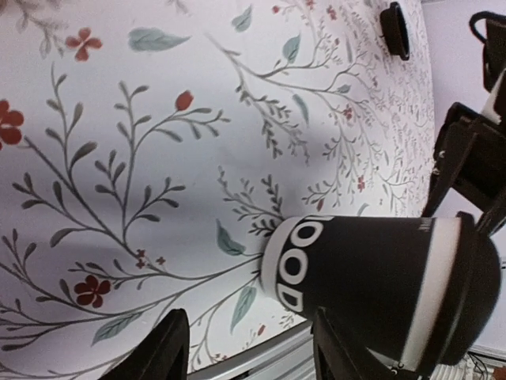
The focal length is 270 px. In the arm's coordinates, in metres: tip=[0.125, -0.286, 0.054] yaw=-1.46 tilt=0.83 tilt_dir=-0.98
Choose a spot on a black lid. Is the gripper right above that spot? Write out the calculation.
Black lid: at (392, 20)
Where the gripper would land: (184, 281)
Error right in the picture ≈ 0.281 m
Error up in the picture ≈ 0.252 m
Picture right, in the arm's axes = (cos(yaw), sin(yaw)) = (cos(-1.46), sin(-1.46)) = (0.111, -0.994)
Picture up, in the arm's axes = (-sin(yaw), cos(yaw)) = (0.994, 0.111)
Move = error right × picture right + error up × picture up = 0.281 × (0.111, -0.994) + 0.252 × (0.994, 0.111) = (0.282, -0.251) m
New position = tip + move = (0.125, -0.286) + (0.282, -0.251) = (0.407, -0.537) m
Length of the move = √(0.282² + (-0.251)²) = 0.378 m
Lined up (within 0.02 m)? 0.378 ≥ 0.02, so no
